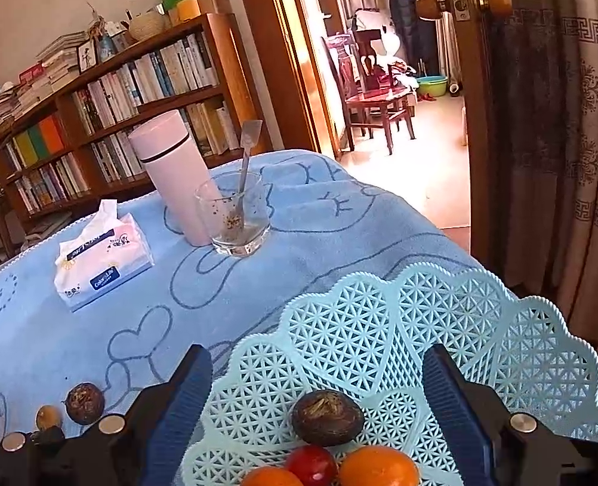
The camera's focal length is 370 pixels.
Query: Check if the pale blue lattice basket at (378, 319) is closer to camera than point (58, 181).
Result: yes
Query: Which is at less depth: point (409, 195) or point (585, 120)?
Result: point (585, 120)
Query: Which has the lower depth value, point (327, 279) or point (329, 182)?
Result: point (327, 279)
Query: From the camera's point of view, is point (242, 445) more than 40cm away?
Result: no
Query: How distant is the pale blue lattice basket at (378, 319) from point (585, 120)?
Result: 68.9cm
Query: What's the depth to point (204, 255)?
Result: 41.1cm
